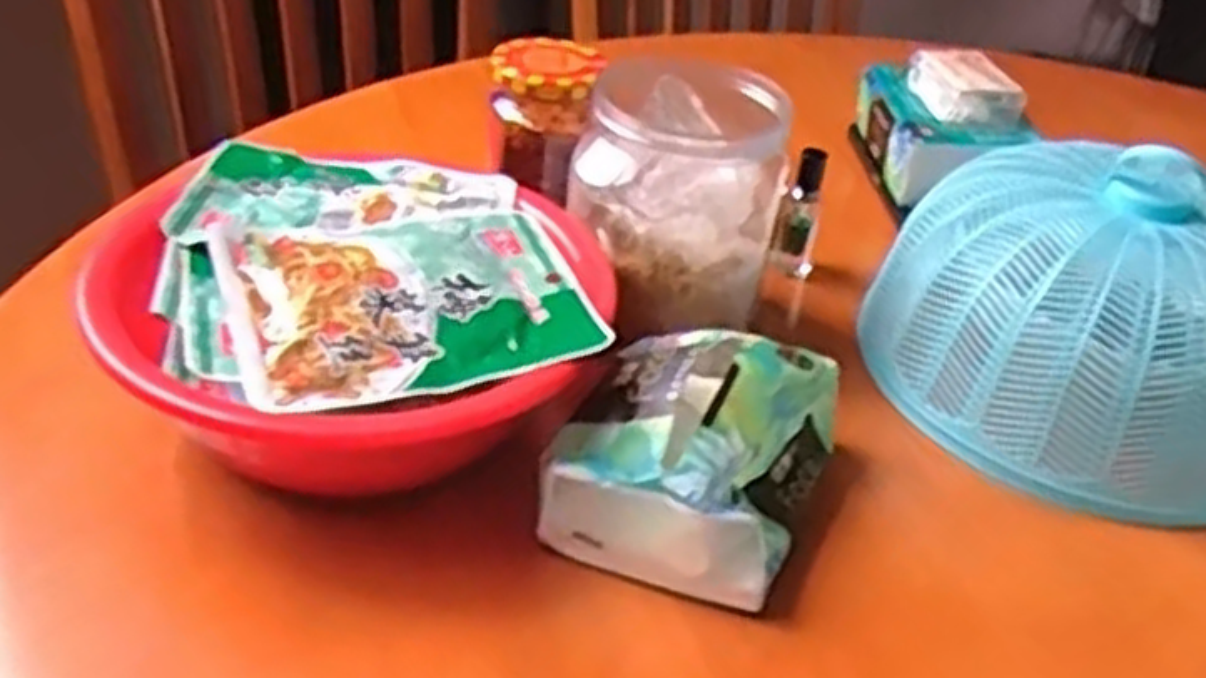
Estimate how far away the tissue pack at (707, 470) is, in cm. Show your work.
Edge pixels: (539, 462), (792, 541)
Physical span: about 11.9 cm
Span in the image = sqrt((792 - 539)^2 + (541 - 462)^2) = 265 px
Focal length: about 1200 px
Depth = focal length * physical span / span in the image = 1200 * 11.9 / 265 = 53.9 cm
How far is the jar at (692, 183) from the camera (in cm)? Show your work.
Edge pixels: (674, 58), (674, 332)
Physical span: about 14.5 cm
Span in the image = 332 - 58 = 274 px
Depth = focal length * physical span / span in the image = 1200 * 14.5 / 274 = 63.5 cm
